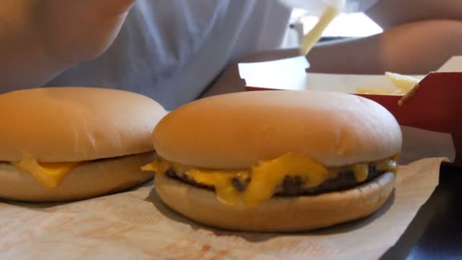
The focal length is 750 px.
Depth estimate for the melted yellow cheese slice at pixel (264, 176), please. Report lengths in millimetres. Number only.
291
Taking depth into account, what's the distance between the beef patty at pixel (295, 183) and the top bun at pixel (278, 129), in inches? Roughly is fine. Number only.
1
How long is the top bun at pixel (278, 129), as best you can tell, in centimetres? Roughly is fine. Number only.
10
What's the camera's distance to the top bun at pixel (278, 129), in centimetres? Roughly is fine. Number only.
30
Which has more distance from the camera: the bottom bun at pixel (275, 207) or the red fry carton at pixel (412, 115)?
red fry carton
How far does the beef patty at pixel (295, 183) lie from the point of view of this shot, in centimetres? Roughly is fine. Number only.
30
